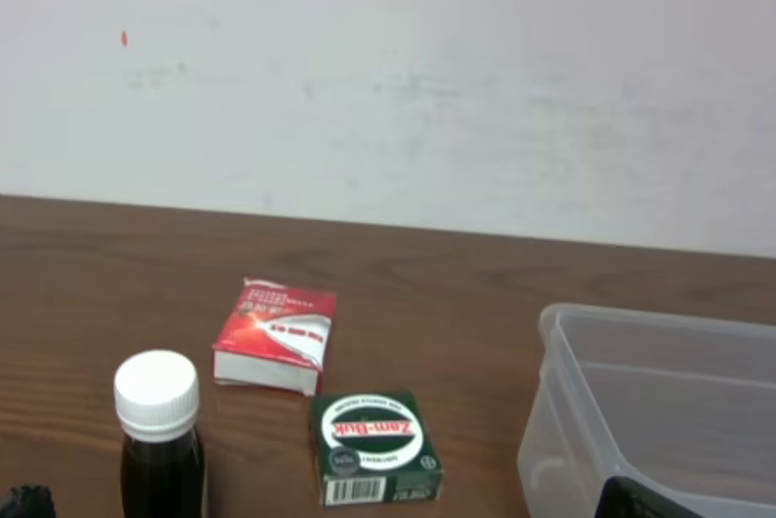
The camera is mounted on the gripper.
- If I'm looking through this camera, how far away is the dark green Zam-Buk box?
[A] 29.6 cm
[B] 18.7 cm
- A
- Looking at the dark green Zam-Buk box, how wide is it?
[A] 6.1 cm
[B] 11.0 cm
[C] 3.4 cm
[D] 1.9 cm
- A
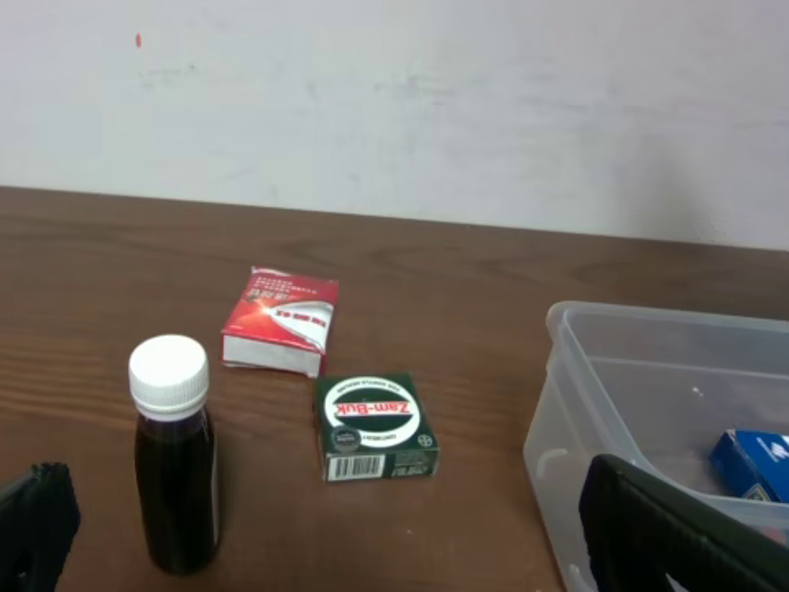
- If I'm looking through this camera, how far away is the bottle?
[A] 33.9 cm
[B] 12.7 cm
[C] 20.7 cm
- C
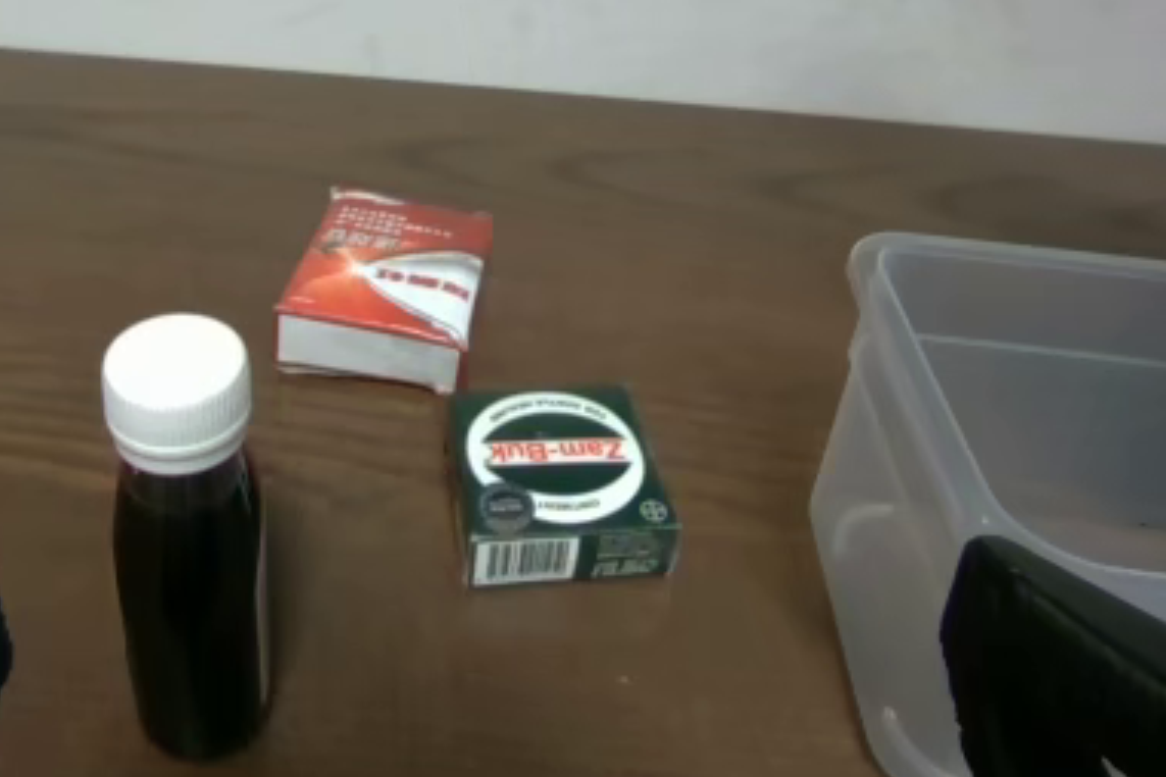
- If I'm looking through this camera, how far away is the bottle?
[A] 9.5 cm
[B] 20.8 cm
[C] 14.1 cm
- B
